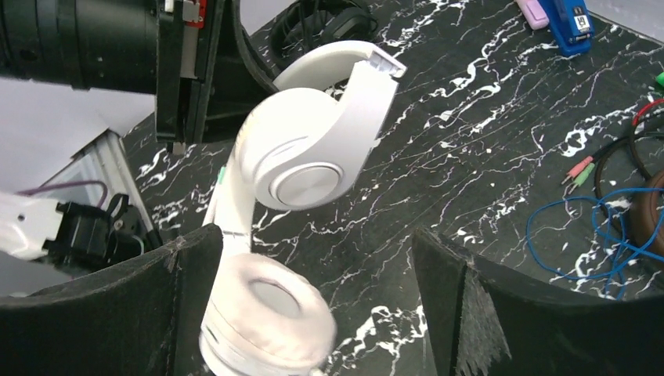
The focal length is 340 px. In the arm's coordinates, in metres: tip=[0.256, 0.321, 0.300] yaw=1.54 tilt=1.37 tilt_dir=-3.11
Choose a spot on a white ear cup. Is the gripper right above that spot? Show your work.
White ear cup: at (268, 323)
Where the gripper would land: (397, 316)
Gap right in the image ≈ -0.040 m
Gap up in the image ≈ -0.032 m
Image right, in the arm's axes = (cos(yaw), sin(yaw)) = (cos(1.54), sin(1.54)) = (0.031, 1.000)
Image up, in the arm's axes = (-sin(yaw), cos(yaw)) = (-1.000, 0.031)
Move = gap right × image right + gap up × image up = -0.040 × (0.031, 1.000) + (-0.032) × (-1.000, 0.031) = (0.031, -0.041) m
Goal = tip + move = (0.256, 0.321) + (0.031, -0.041) = (0.287, 0.280) m
Length of the move = √(0.031² + (-0.041)²) = 0.051 m
Lined up (within 0.02 m)? 0.051 ≥ 0.02, so no
